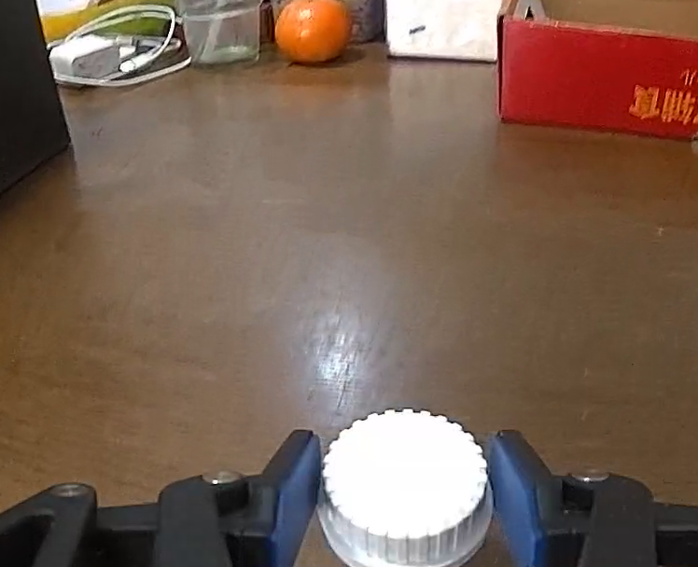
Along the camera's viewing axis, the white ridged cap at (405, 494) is 13.6 centimeters out.
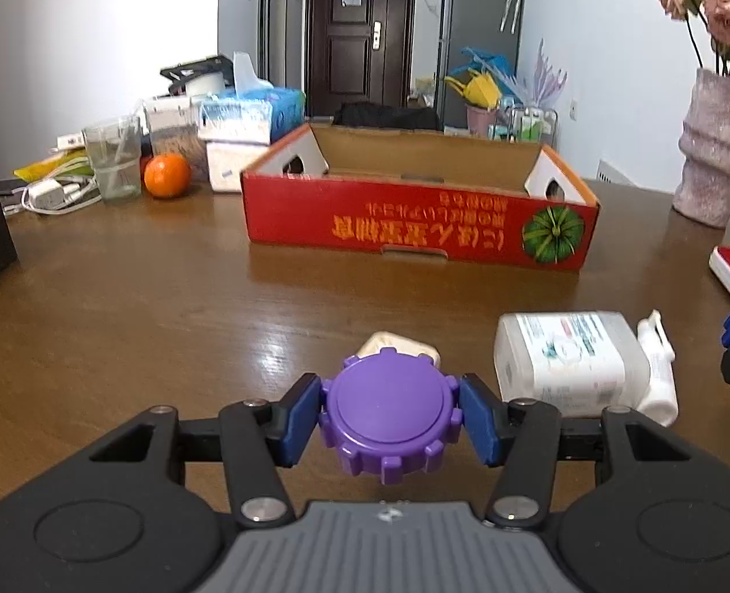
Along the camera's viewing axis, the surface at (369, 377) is 14.4 centimeters out.
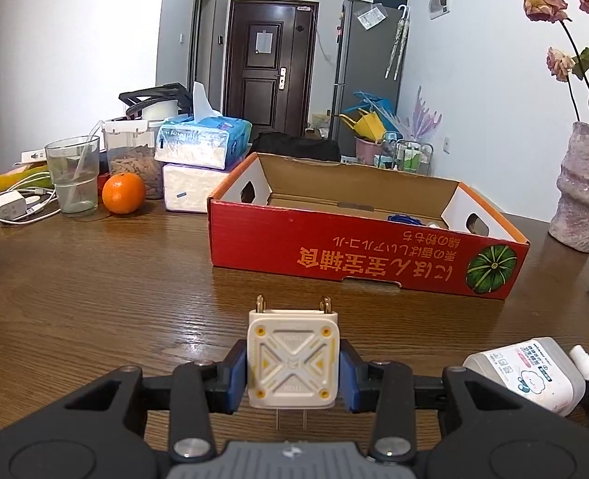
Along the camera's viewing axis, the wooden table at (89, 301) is 26.7 centimeters out.
